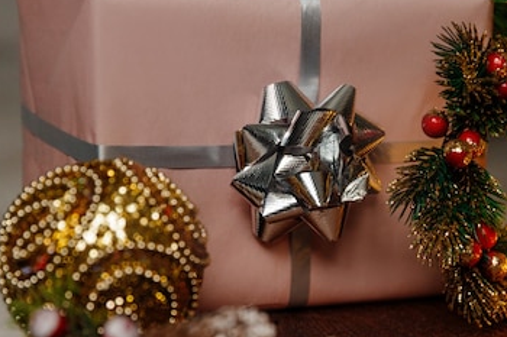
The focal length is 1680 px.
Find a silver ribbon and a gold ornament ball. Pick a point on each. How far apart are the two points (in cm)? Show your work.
Silver ribbon: pixel (226, 151), depth ~ 67.5 cm
Gold ornament ball: pixel (103, 243), depth ~ 61.7 cm
Offset in the image plane ~ 5.5 cm
Depth offset = 67.5 - 61.7 = 5.8 cm
Distance = sqrt(offset in the image plane**2 + depth offset**2) = sqrt(5.5**2 + 5.8**2) = 8.0 cm
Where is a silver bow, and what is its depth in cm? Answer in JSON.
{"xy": [304, 161], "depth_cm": 66.3}
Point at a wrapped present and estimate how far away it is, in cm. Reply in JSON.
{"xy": [225, 97], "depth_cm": 67.1}
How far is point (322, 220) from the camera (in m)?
0.679
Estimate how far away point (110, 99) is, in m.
0.655
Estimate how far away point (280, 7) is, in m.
0.671
